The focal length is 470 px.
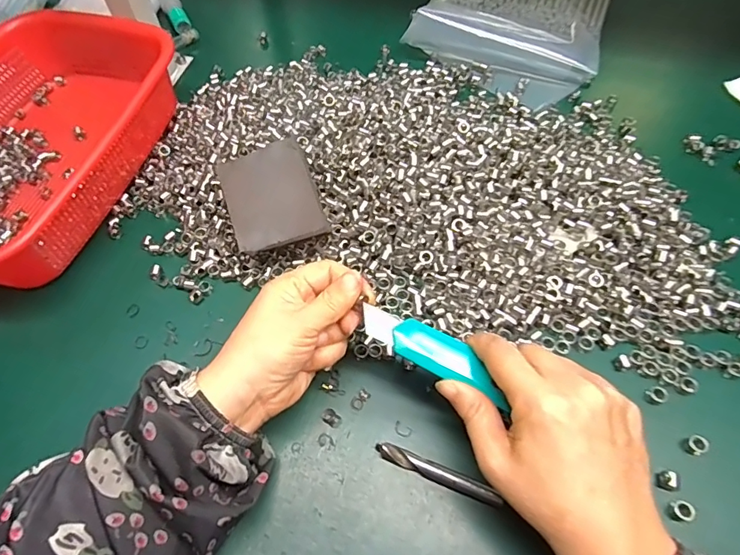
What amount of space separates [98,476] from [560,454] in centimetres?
23.1

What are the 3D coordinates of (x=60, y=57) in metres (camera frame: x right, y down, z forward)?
(-0.339, -0.241, 0.478)

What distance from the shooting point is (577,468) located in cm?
22.9

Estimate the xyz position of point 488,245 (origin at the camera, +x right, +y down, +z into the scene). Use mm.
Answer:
(93, -27, 379)

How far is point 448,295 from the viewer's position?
1.189 ft

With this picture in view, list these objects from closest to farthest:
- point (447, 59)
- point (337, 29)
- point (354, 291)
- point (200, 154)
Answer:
1. point (354, 291)
2. point (200, 154)
3. point (447, 59)
4. point (337, 29)

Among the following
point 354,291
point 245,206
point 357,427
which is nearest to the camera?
point 354,291

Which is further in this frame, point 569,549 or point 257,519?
point 257,519

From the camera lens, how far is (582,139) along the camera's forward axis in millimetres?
448

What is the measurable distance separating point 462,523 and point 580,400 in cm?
11.7

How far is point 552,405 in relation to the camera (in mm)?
232

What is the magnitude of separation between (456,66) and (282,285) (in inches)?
14.14

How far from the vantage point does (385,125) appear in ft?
1.361

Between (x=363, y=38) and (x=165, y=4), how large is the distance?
0.909 ft

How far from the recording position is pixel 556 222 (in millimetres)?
394

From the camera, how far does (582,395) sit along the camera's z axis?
0.777ft

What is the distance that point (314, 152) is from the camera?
0.396 meters

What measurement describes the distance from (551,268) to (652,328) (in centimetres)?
7.9

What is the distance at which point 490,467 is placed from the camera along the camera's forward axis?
0.247 meters

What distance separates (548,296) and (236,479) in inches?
9.75

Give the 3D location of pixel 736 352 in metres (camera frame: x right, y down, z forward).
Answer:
(0.251, 0.050, 0.346)

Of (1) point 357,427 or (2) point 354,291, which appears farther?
(1) point 357,427

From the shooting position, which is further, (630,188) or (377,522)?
(630,188)
